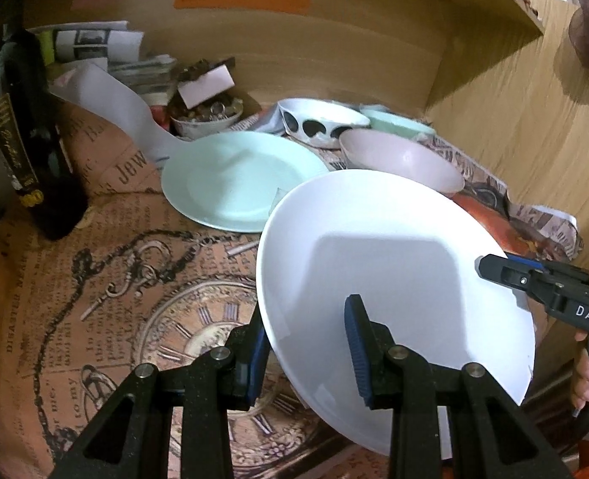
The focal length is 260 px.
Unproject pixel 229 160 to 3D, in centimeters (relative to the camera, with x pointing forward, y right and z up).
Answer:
(30.1, -8.0, 9.5)

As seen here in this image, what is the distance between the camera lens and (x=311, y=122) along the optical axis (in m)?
0.319

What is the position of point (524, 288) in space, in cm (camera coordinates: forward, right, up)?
(12.3, 15.5, -3.5)

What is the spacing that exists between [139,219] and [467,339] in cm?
28.7

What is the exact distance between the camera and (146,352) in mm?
135

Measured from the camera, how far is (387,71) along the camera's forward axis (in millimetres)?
407

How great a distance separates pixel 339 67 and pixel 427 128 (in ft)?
0.657

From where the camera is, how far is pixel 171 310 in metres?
0.161

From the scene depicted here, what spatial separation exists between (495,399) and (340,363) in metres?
0.071

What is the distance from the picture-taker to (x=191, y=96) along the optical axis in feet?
0.936

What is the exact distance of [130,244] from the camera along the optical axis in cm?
19.2

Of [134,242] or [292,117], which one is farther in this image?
[292,117]

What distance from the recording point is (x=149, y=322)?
0.494ft

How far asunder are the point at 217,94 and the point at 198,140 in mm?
84

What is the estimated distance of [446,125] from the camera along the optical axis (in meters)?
0.442

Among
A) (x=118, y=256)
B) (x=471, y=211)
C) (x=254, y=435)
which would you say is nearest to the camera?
(x=254, y=435)

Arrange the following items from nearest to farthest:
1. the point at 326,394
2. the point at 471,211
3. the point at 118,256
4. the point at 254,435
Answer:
1. the point at 326,394
2. the point at 254,435
3. the point at 118,256
4. the point at 471,211

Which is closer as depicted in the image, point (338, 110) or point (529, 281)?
point (529, 281)

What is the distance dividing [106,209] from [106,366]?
0.516ft

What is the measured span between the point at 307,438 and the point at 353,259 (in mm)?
113

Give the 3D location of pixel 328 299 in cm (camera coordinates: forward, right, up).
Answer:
(13.4, 1.8, -3.2)

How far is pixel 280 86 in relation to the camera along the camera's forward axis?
387 millimetres
